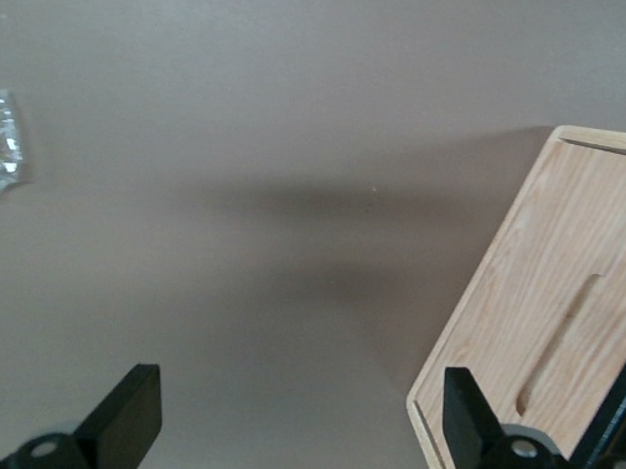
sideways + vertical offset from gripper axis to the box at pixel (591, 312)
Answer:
right: 0.196 meters / down: 0.059 meters
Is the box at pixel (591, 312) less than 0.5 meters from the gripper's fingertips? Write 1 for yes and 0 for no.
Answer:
1
